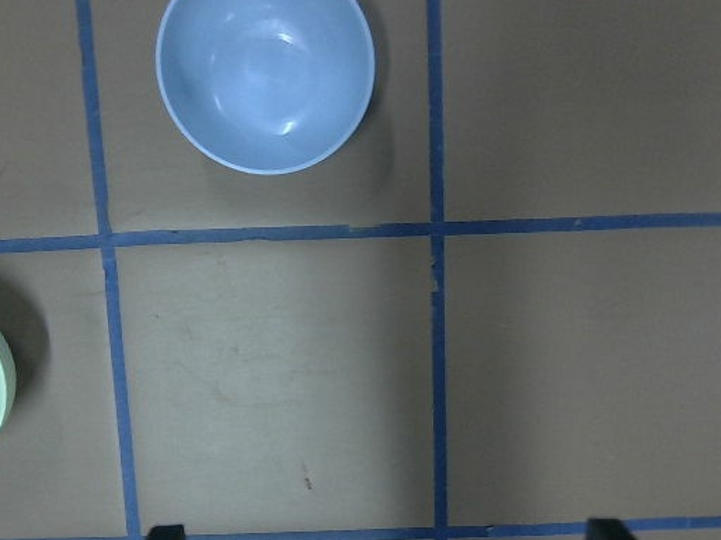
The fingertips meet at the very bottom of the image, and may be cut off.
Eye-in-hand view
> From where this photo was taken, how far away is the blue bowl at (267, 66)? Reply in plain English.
The blue bowl sits about 17.5 inches away.
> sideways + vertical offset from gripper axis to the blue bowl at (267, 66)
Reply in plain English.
Shift 2.3 inches to the left and 7.3 inches up.
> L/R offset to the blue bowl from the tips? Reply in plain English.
From here, 2.3 inches to the left.
